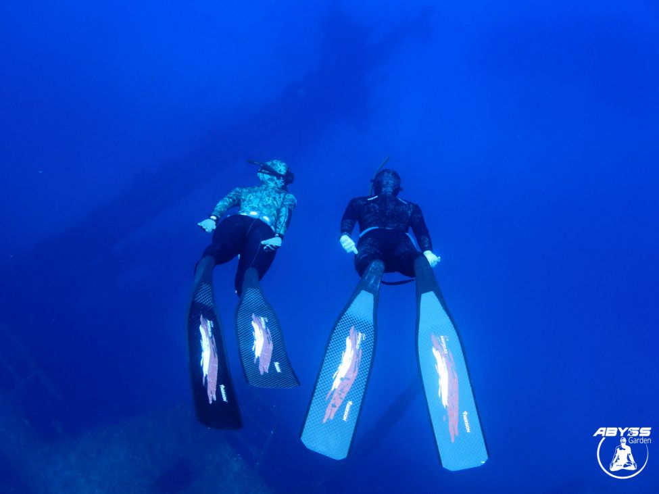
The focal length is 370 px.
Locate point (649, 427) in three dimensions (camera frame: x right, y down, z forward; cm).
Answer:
(487, 274, 561)

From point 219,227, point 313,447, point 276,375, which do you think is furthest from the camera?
point 219,227

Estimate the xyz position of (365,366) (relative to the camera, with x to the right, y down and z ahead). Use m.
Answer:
(0.29, 0.95, 2.92)

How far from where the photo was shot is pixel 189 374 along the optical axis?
2869 millimetres

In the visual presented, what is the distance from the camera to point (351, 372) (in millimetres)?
2883

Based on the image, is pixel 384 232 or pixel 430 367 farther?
pixel 384 232

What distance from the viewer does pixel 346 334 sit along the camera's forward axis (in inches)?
118

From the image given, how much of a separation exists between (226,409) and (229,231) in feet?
5.53

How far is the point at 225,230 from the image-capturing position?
12.4ft

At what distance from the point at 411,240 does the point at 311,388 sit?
3127 millimetres

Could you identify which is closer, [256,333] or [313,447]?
[313,447]

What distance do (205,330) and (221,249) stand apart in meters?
0.83

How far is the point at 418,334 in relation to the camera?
124 inches

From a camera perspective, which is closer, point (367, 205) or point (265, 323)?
point (265, 323)

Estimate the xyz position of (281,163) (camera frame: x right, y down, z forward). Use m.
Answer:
(-0.59, -1.02, 4.51)

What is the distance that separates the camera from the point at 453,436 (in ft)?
9.29

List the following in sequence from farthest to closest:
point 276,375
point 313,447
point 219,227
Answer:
point 219,227 > point 276,375 > point 313,447

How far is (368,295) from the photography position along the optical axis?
3.19 metres

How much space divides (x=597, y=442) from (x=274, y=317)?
563cm

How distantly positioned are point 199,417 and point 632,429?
6.42m

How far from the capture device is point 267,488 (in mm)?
5406

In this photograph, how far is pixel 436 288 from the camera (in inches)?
128

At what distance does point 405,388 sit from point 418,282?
123 inches
